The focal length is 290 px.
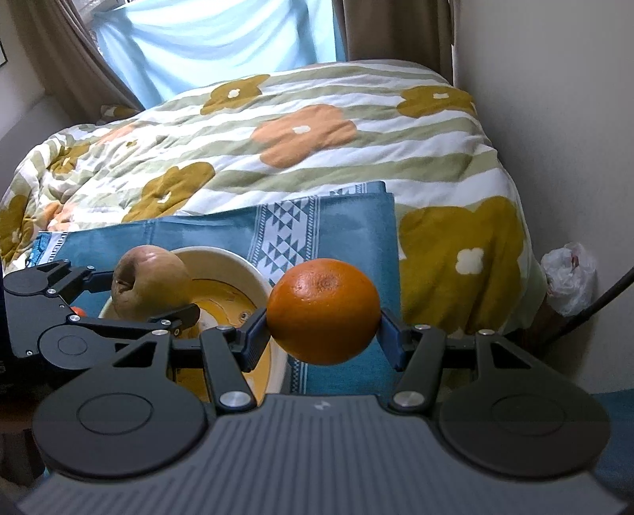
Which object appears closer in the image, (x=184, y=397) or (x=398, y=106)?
(x=184, y=397)

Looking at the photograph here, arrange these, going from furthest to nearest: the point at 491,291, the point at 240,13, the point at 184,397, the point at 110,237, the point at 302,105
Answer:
1. the point at 240,13
2. the point at 302,105
3. the point at 491,291
4. the point at 110,237
5. the point at 184,397

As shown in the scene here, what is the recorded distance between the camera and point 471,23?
740 mm

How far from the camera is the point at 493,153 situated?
0.538 m

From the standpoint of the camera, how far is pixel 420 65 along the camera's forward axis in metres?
1.012

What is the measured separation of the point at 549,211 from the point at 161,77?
1.874 metres

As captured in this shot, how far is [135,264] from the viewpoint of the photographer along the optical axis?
19.4cm

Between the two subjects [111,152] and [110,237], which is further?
[111,152]

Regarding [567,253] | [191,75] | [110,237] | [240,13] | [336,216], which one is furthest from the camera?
[191,75]

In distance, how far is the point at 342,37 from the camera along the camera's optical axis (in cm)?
111.1

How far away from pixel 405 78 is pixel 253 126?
0.556m

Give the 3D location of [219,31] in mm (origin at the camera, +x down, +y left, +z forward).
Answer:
(-1077, 512, 1141)

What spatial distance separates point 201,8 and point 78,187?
3.379 ft

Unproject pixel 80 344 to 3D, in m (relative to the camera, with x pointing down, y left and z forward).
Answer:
(0.054, 0.131, 0.114)

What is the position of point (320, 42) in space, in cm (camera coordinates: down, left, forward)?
(-100.9, 0.1, 122.4)

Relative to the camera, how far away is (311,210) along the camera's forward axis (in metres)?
0.303

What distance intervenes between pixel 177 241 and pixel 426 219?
0.407m

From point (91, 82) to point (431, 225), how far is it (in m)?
1.938

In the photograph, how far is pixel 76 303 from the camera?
0.290m

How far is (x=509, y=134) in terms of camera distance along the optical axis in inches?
29.43

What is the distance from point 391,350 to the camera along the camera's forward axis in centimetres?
10.5

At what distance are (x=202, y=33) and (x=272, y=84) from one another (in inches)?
26.24

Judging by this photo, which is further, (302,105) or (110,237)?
(302,105)
